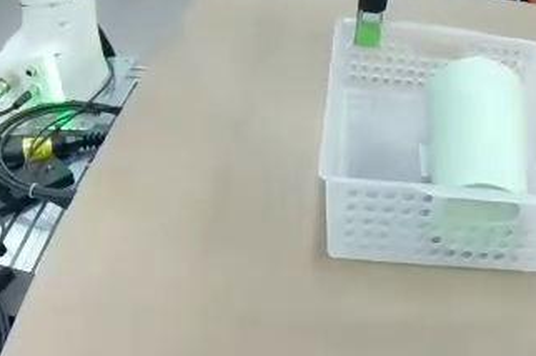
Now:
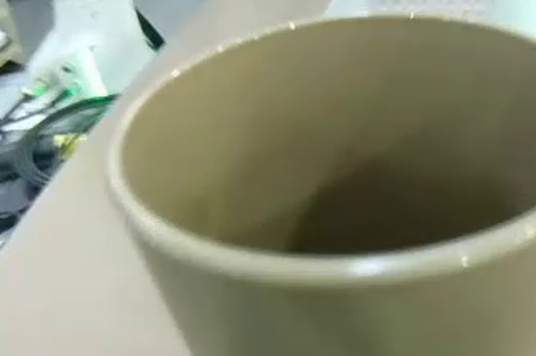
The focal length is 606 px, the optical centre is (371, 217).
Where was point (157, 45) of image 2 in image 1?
[108, 56]
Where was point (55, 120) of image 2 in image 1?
[18, 121]
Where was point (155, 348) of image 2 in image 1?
[218, 351]
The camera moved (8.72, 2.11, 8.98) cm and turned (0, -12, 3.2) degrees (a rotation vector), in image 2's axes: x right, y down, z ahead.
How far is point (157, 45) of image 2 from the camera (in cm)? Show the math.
In image 1: (108, 56)
Lens distortion: too large to triangulate
Depth by eye ≈ 89.2 cm
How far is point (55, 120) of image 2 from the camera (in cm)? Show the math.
In image 1: (18, 121)
Lens distortion: too large to triangulate
Depth by eye ≈ 69.5 cm
